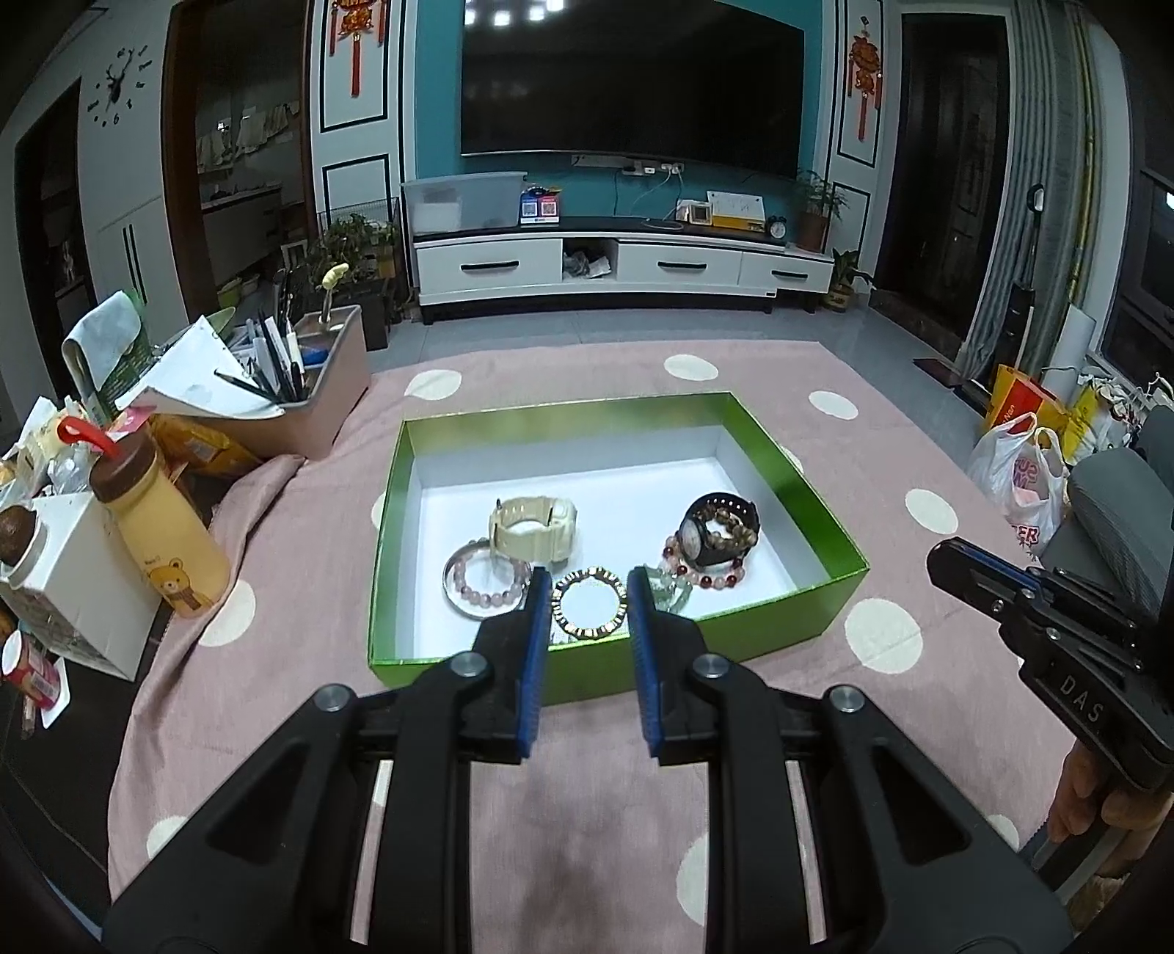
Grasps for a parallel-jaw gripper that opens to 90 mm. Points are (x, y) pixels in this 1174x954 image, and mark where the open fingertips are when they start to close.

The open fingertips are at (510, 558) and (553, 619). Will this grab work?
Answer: No

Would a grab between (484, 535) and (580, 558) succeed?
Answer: Yes

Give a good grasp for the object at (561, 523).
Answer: [[526, 586], [540, 522]]

